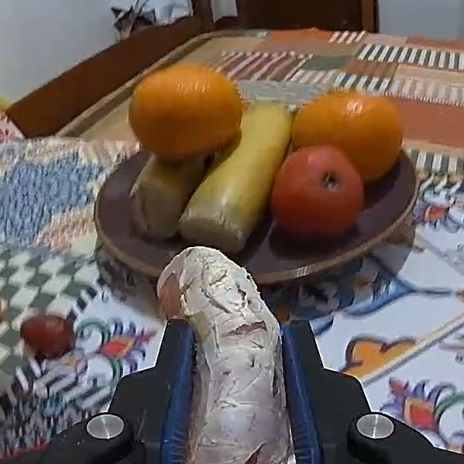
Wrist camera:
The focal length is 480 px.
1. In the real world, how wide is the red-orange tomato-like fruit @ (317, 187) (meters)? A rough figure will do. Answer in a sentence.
Measured across, the red-orange tomato-like fruit @ (317, 187) comes to 0.05 meters.
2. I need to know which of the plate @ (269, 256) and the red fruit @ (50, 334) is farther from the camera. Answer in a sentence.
Measured from the camera, the farther of the plate @ (269, 256) and the red fruit @ (50, 334) is the plate.
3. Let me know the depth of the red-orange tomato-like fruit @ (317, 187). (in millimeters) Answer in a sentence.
Seen from the camera, the red-orange tomato-like fruit @ (317, 187) lies at a depth of 225 millimeters.
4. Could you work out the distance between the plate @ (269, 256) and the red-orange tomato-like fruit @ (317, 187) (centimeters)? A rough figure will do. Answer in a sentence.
From the plate @ (269, 256) to the red-orange tomato-like fruit @ (317, 187) it is 4 centimeters.
